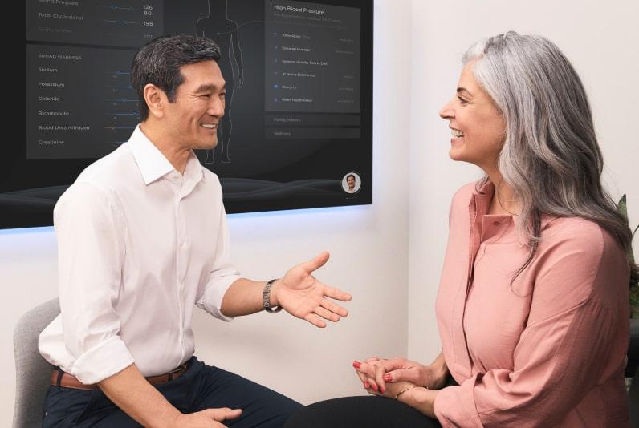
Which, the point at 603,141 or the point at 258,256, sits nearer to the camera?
the point at 603,141

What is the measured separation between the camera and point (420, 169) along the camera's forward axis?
3.60 meters

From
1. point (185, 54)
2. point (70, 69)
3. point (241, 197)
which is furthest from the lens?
point (241, 197)

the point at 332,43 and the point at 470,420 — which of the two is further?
the point at 332,43

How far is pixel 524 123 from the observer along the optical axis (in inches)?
67.6

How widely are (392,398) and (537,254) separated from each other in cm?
55

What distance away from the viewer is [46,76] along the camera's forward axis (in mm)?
2535

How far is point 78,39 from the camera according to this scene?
102 inches

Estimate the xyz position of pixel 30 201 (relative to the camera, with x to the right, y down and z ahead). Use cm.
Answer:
(-104, -4, 253)

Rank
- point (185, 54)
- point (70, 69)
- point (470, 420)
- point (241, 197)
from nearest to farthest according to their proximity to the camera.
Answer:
point (470, 420) < point (185, 54) < point (70, 69) < point (241, 197)

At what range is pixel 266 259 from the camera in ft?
10.6

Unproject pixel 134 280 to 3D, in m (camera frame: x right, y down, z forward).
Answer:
(-0.51, 0.18, 1.94)

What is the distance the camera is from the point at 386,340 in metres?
3.68

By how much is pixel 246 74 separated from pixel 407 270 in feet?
4.52

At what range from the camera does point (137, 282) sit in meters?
1.95

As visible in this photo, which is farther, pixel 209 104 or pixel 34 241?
pixel 34 241

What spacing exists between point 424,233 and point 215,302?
1609 mm

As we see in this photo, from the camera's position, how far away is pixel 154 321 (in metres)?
2.01

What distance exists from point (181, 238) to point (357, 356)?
1739mm

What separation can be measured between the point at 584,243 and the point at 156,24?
1.91m

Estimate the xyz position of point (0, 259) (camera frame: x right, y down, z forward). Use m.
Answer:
(-1.16, 0.17, 2.56)

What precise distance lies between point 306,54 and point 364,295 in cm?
123

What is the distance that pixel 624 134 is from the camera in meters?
2.57
